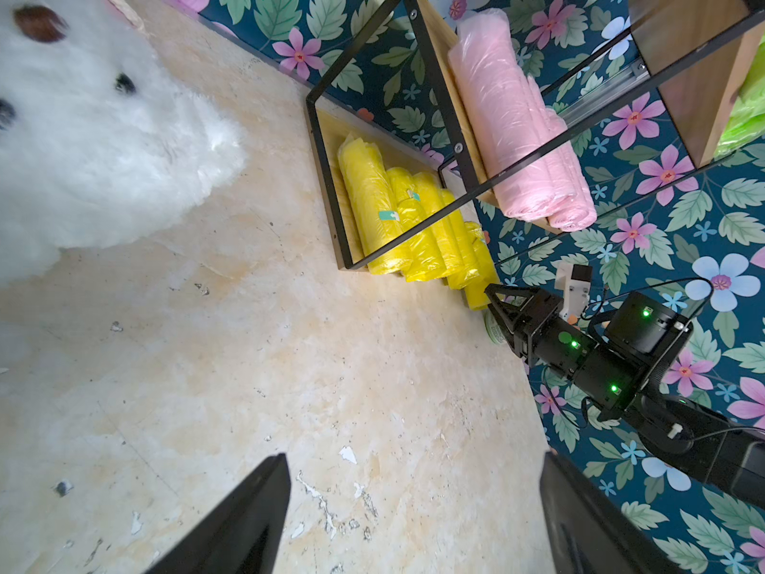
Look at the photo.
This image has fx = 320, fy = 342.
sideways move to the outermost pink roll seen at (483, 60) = 5 cm right
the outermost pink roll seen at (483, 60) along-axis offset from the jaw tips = 25 cm
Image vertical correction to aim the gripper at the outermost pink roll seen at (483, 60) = up
